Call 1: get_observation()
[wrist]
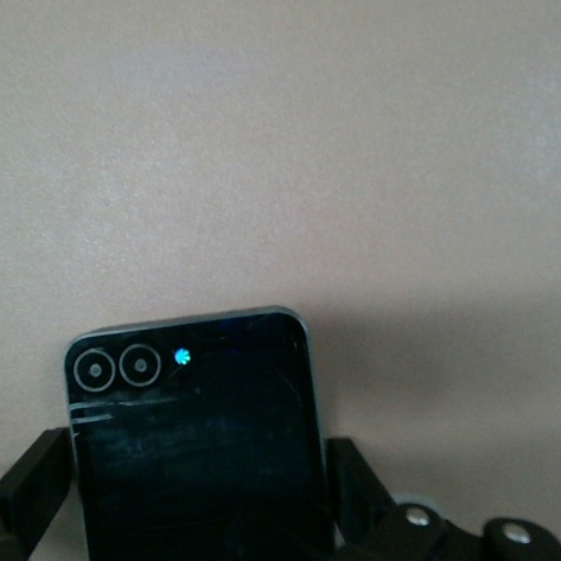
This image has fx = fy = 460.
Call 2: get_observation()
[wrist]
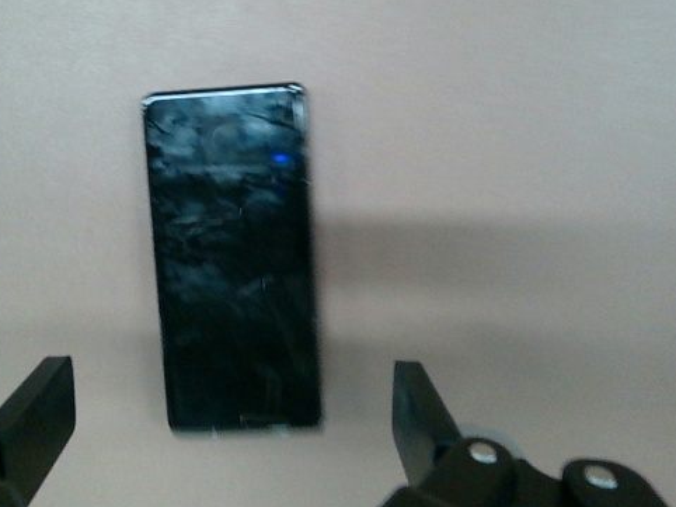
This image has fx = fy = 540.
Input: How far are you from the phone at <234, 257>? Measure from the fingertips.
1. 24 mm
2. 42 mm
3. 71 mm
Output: 3
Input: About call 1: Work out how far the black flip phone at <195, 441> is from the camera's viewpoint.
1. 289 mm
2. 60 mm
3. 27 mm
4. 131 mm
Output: 4
